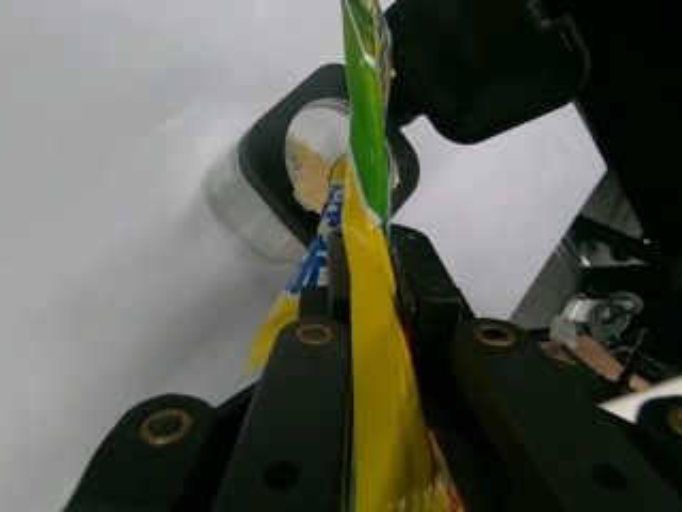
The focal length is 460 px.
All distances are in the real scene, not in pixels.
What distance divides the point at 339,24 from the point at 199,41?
0.334ft

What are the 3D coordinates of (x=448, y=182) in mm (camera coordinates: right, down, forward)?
(81, -56, 353)

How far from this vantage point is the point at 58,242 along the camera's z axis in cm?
22.0

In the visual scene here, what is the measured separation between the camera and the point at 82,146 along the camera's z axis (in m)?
0.228

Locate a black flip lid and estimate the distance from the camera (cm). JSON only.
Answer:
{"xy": [484, 65], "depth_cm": 19.5}

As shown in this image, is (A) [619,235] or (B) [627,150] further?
(A) [619,235]

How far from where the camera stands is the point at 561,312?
5.000ft

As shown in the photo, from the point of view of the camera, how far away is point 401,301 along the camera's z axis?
9.0 cm

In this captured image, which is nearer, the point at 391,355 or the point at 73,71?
the point at 391,355

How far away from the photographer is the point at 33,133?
0.217m

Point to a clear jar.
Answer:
[244,210]

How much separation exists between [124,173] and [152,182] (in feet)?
0.047

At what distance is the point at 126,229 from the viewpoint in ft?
0.775

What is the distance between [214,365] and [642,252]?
58.07 inches

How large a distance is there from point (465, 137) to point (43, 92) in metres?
0.208

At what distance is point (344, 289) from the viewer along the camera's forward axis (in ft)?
0.294

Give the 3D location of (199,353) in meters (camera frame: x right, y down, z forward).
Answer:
(-0.078, 0.053, 0.251)

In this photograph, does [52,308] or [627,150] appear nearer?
[52,308]

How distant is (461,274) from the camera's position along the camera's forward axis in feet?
1.161
